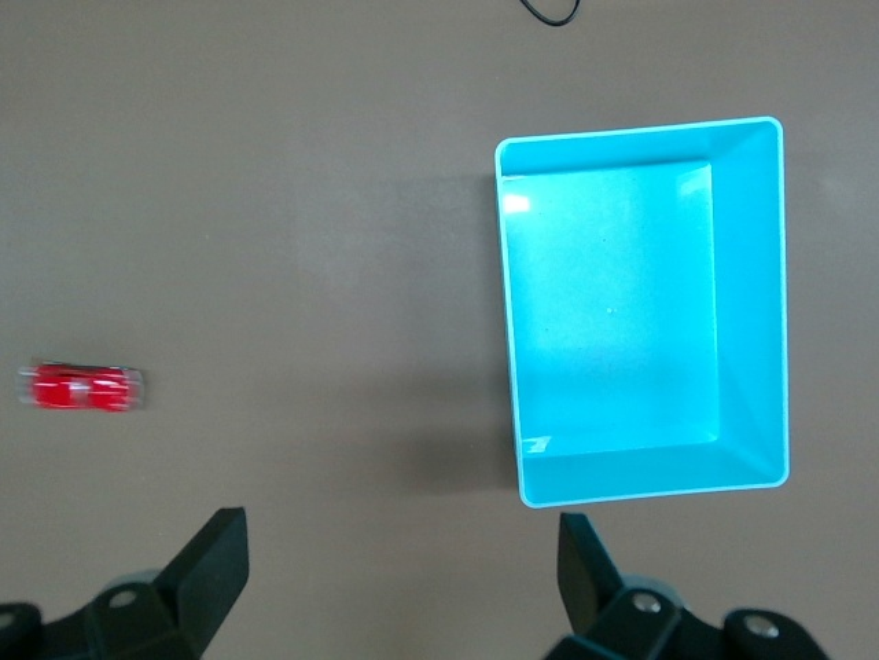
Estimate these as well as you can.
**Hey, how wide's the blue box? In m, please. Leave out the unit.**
0.251

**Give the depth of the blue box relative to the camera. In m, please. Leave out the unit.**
0.503

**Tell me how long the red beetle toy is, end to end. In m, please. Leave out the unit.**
0.134

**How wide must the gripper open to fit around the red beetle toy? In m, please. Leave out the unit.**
0.043

